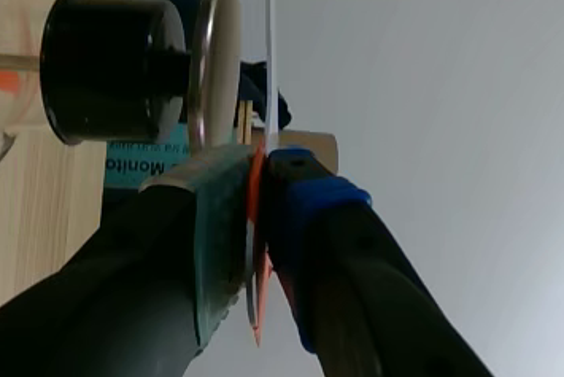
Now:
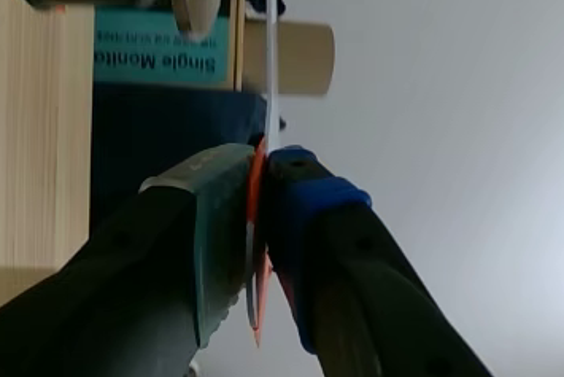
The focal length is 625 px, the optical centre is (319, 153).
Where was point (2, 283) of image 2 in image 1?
out of view
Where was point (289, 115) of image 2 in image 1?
hidden
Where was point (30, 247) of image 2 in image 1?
hidden
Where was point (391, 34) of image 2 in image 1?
[394, 140]
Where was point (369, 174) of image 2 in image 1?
hidden
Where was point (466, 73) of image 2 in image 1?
[468, 179]
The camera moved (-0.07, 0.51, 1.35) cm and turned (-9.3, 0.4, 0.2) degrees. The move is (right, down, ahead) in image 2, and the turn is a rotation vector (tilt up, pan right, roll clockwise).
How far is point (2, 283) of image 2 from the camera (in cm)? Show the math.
Same point in image 1: out of view, so can't triangulate
Depth ≈ 23.4 cm
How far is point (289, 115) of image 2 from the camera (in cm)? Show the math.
Same point in image 1: hidden, so can't triangulate
Depth ≈ 132.4 cm
